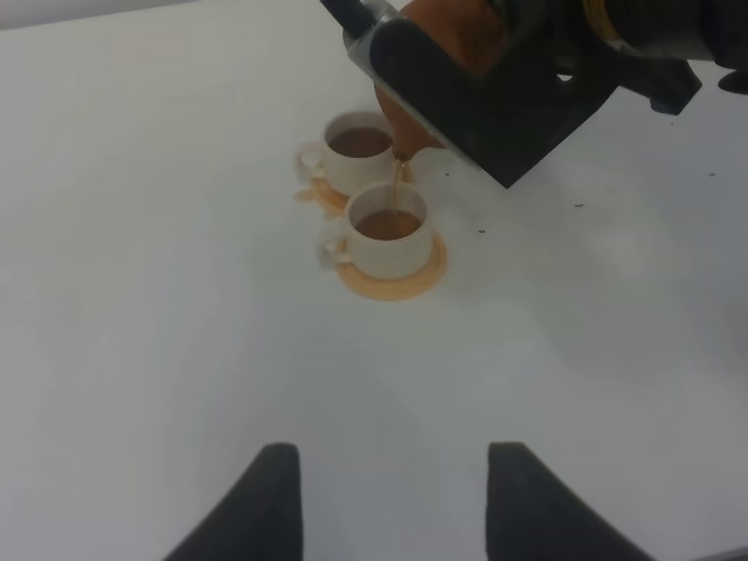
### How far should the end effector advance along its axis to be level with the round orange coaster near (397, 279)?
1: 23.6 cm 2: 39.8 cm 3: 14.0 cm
1

